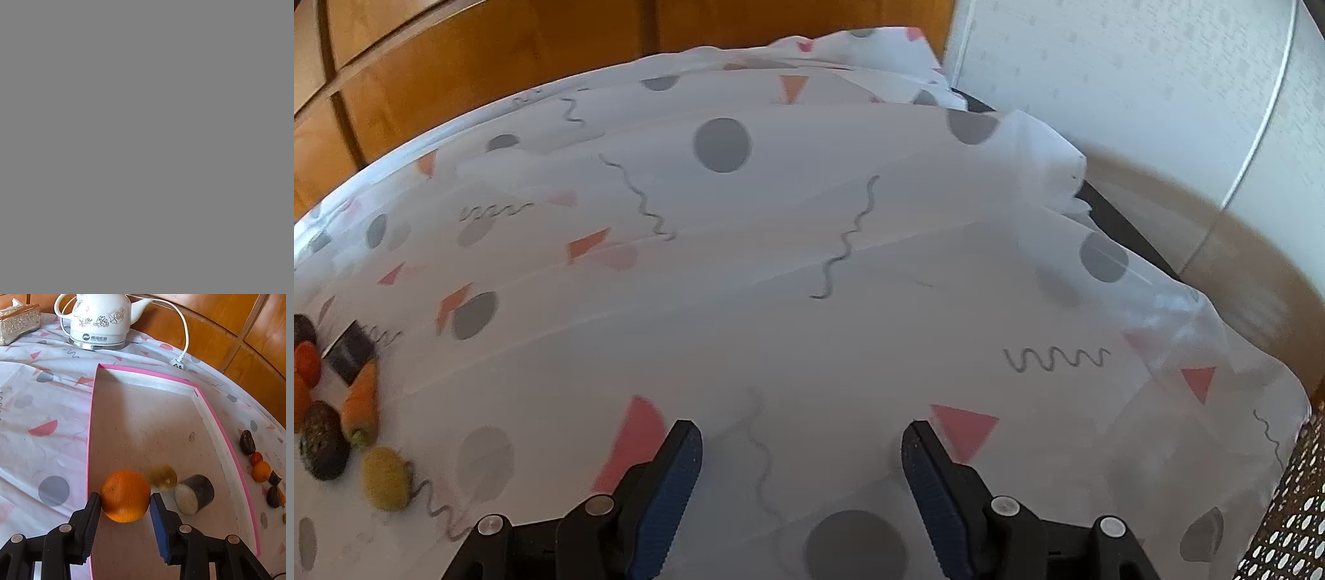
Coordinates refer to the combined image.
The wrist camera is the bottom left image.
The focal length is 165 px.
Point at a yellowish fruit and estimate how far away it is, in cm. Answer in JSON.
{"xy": [163, 477], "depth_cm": 15.1}
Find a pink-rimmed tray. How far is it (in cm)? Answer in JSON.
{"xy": [179, 432], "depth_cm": 22.3}
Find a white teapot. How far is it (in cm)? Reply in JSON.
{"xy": [100, 317], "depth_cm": 25.8}
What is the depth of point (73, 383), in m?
0.236
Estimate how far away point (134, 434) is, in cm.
20.0
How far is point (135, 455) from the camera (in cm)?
18.3
